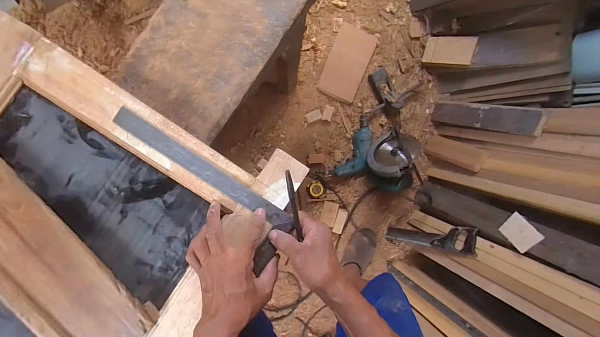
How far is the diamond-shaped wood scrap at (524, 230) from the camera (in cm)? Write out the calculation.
Edge pixels: (506, 219), (533, 246)
True size ≈ 11.3 cm
Apparent size = sqrt((533 - 506)^2 + (246 - 219)^2) = 38 px
Focal length ≈ 270 px
Depth = focal length * true size / apparent size = 270 * 11.3 / 38 = 80.3 cm
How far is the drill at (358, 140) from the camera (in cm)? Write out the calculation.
Edge pixels: (370, 111), (337, 176)
True size ≈ 29.0 cm
Apparent size = sqrt((370 - 337)^2 + (176 - 111)^2) = 73 px
Depth = focal length * true size / apparent size = 270 * 29.0 / 73 = 107.3 cm
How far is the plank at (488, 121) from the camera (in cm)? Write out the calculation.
Edge pixels: (432, 111), (544, 122)
True size ≈ 39.9 cm
Apparent size = sqrt((544 - 432)^2 + (122 - 111)^2) = 113 px
Depth = focal length * true size / apparent size = 270 * 39.9 / 113 = 95.3 cm
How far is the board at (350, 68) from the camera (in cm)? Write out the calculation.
Edge pixels: (361, 29), (332, 97)
True size ≈ 28.5 cm
Apparent size = sqrt((361 - 332)^2 + (97 - 29)^2) = 74 px
Depth = focal length * true size / apparent size = 270 * 28.5 / 74 = 104.0 cm
